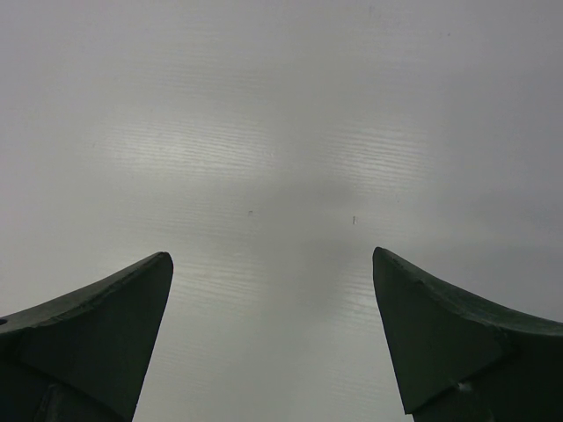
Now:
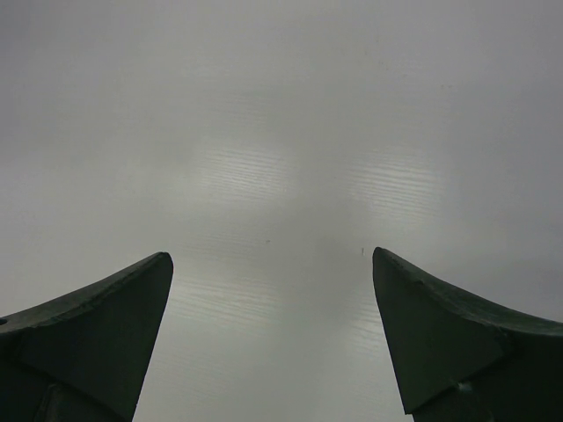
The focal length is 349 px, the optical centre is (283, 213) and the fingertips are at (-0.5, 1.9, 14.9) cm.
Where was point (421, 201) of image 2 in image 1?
[417, 165]
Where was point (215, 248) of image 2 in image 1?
[197, 222]
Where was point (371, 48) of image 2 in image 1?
out of view
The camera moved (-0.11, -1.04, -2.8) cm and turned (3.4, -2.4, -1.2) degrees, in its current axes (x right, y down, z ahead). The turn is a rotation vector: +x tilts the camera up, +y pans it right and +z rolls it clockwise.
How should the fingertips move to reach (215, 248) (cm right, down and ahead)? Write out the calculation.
Same point in image 1: (197, 222)
Lens distortion: small
Corrected for the turn = (197, 222) rotated by (-3.4, 2.4, 1.2) degrees = (212, 241)
Shift in y = 241 - 248 = -7 px, too small to triangulate
Estimated depth ≈ 35.3 cm
Right of the camera = (x - centre x) * depth / focal length = (215 - 283) * 35.3 / 349 = -6.9 cm
Down from the camera = (y - centre y) * depth / focal length = (248 - 213) * 35.3 / 349 = 3.5 cm
Offset = (right, down, depth) - fingertips = (-6.9, 3.5, 35.3) - (-0.5, 1.9, 14.9) = (-6.4, 1.6, 20.4) cm
Between the fingers? no
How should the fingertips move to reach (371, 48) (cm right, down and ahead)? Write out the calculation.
Same point in image 1: out of view, so can't triangulate
Estimated depth ≈ 31.7 cm
Right of the camera ≈ 8.1 cm
Down from the camera ≈ -15.1 cm
Offset = (right, down, depth) - fingertips = (8.1, -15.1, 31.7) - (-0.5, 1.9, 14.9) = (8.6, -17.0, 16.8) cm
Between the fingers? no
